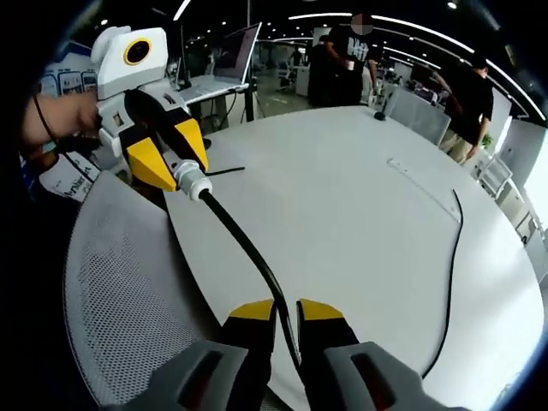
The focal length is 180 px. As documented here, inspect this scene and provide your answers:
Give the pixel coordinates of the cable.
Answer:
(248, 248)

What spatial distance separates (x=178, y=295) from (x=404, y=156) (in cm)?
75.6

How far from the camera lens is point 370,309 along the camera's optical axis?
0.701 feet

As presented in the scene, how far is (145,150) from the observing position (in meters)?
0.09

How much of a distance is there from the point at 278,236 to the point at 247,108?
0.66m

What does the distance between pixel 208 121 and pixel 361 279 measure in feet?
9.00

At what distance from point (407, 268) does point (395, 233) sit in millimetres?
77

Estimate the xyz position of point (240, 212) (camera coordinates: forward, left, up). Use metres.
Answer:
(0.324, 0.074, 0.000)

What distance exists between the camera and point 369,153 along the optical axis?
1.643 ft

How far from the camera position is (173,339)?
15.1 cm

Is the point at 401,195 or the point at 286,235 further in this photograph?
the point at 401,195

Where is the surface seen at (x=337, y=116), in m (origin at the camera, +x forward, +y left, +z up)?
(0.720, -0.262, 0.445)

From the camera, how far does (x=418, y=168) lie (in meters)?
0.48

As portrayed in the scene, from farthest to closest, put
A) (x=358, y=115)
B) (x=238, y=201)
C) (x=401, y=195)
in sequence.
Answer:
1. (x=358, y=115)
2. (x=401, y=195)
3. (x=238, y=201)

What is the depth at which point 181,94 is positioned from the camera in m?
0.51

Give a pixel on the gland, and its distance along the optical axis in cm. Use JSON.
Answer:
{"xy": [189, 181], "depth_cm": 9.7}

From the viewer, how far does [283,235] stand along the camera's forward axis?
296 millimetres

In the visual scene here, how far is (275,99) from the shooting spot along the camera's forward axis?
3439mm

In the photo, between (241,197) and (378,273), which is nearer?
(378,273)
